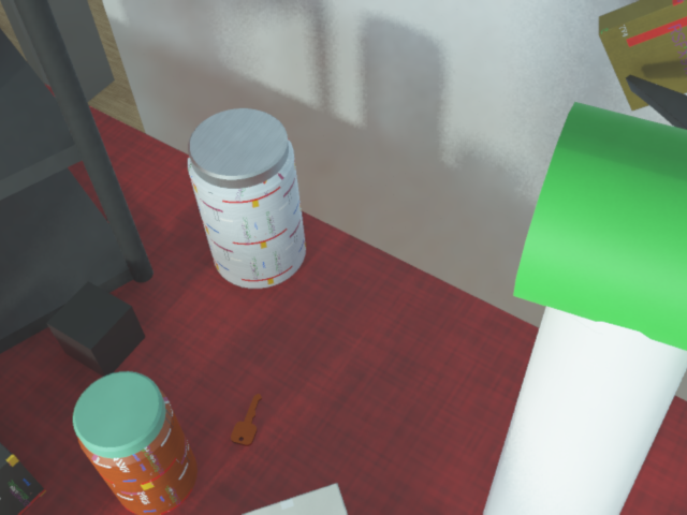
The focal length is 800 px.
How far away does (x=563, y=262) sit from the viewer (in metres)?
0.216

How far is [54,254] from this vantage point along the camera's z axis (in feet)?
2.538

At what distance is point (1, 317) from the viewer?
2.404 feet

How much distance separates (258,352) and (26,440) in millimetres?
204

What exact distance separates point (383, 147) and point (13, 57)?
44.2 centimetres

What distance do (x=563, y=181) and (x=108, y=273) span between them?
0.613 meters

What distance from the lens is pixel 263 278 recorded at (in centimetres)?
74.3

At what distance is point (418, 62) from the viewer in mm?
852

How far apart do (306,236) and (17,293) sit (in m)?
0.272

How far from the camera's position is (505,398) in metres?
0.681

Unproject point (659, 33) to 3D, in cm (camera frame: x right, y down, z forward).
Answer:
(22.6, -16.0, 56.9)

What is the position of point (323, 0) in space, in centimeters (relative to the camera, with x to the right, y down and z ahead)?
(-2.1, -27.7, 86.9)

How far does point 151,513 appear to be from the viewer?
62.3 cm

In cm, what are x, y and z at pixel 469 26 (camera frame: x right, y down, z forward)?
(12.2, -22.4, 77.8)

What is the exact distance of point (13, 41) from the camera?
2.144m

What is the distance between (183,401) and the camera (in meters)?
0.693
